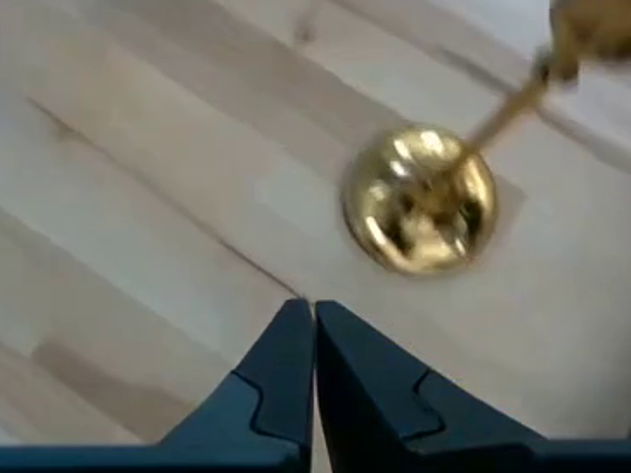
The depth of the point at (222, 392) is 2.7 inches.
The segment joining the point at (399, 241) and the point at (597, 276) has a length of 3.5 inches.
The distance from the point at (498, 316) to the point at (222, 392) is 7.9 inches.
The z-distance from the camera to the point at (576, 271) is 10.1 inches.
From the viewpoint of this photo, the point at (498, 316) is 9.8 inches away.
